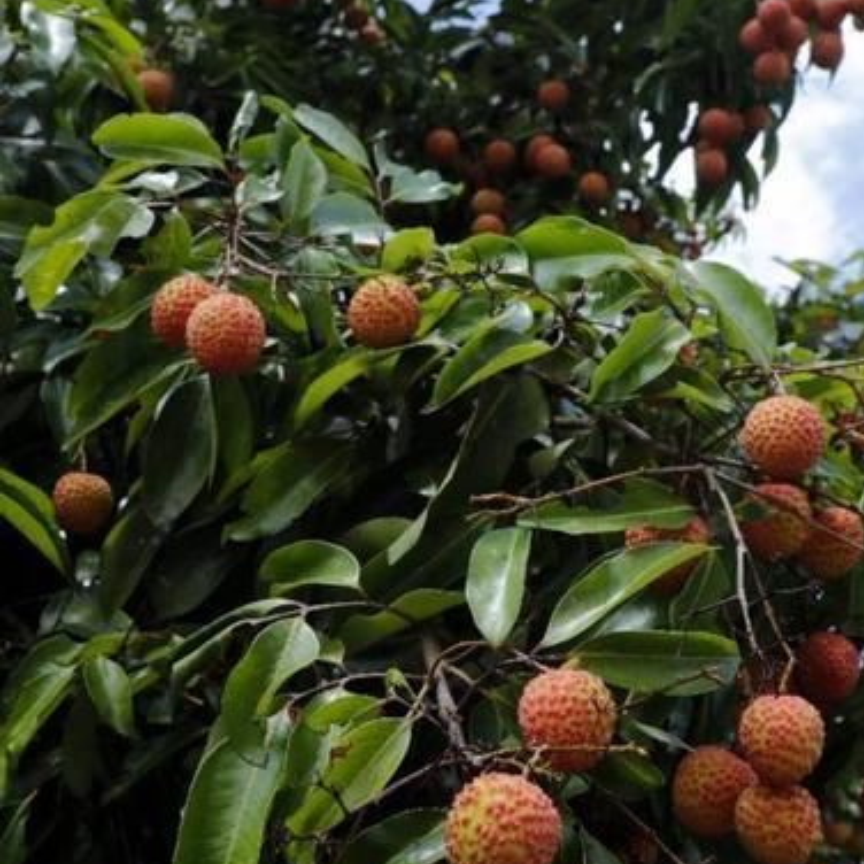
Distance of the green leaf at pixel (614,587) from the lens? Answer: roughly 0.820 meters
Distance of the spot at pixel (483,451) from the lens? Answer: roughly 0.919 meters
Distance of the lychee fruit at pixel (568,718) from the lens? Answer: roughly 0.751 meters
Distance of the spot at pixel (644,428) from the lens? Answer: roughly 0.962 meters
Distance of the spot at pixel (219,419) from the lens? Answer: roughly 0.973 meters
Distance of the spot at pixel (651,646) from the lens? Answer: roughly 0.804 meters
